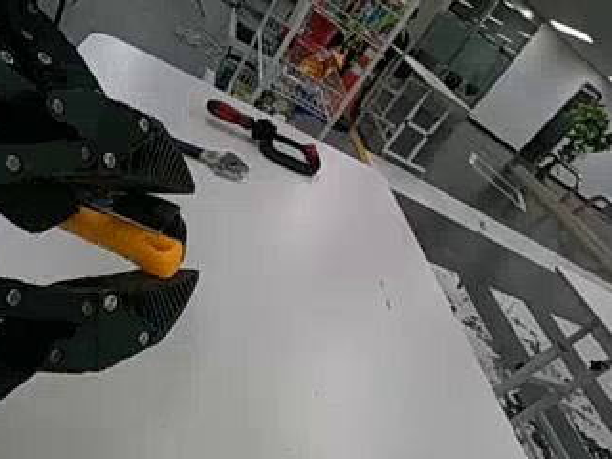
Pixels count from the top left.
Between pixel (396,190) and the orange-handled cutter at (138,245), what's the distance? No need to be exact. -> 316 cm
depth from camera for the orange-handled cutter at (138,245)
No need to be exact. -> 17 cm
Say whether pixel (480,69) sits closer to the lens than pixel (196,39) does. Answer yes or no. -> No
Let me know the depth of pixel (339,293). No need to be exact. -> 50 cm
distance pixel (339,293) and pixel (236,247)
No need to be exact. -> 14 cm
